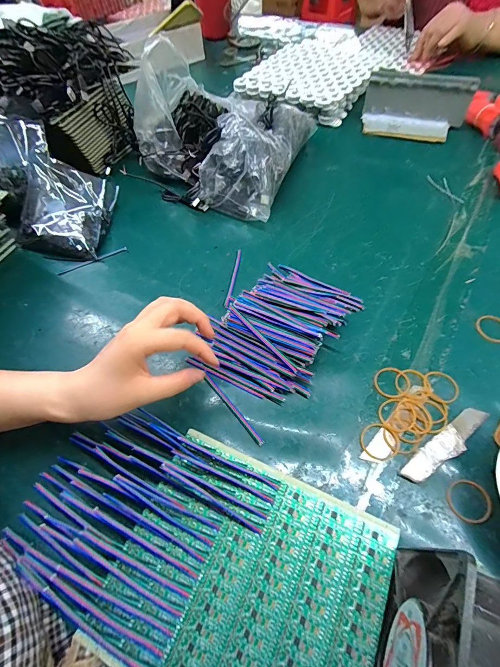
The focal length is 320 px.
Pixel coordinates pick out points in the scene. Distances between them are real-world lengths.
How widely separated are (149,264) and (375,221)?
0.324 meters

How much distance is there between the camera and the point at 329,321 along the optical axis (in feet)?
1.134

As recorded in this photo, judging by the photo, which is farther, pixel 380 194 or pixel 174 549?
pixel 380 194

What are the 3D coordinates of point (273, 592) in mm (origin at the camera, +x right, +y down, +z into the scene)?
(17, 193, 239)

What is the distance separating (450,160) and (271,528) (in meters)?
0.580

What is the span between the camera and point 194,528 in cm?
26.6

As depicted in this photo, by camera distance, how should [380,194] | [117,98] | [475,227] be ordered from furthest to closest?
[117,98]
[380,194]
[475,227]

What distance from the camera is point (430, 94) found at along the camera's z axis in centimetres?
53.3

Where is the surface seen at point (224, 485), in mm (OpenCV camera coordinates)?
(-23, 133, 281)

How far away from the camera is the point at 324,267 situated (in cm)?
41.9

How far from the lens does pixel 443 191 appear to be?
0.474 metres

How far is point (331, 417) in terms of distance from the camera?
1.019 feet

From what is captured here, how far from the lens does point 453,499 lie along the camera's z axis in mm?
268

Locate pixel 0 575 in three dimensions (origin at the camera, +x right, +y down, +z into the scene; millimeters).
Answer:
(-169, 164, 217)

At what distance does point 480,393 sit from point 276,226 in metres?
0.325

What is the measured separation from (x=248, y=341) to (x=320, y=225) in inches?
9.01

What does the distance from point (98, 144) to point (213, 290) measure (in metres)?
0.365

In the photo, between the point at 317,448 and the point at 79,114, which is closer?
the point at 317,448

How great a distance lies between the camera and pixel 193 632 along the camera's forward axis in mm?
231

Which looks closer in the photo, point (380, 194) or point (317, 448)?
point (317, 448)

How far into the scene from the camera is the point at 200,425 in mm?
321

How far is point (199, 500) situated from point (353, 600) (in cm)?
13.5

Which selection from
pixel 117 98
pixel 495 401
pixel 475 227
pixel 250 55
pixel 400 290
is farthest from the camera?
pixel 250 55
